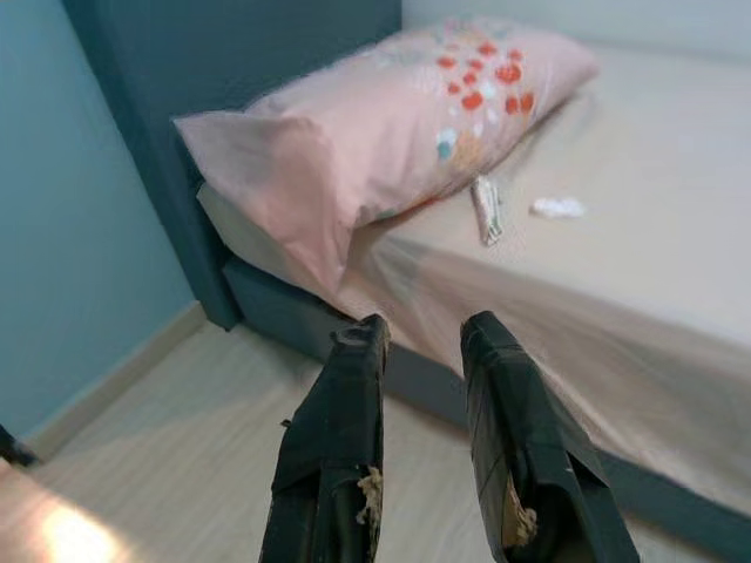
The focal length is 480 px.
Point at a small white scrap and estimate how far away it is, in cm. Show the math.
Position in the image: (565, 208)
Edges: (530, 209), (583, 207)
Size in the image = sqrt((583 - 530)**2 + (209 - 207)**2) = 53 px
Physical size ~ 7.3 cm
Distance from the camera = focal length * physical size / size in the image = 480 * 7.3 / 53 = 66.1 cm
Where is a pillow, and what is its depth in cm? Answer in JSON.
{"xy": [377, 135], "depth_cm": 61.3}
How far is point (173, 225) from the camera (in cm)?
94.4
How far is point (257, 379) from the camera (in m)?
1.01
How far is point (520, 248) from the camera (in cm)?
61.9
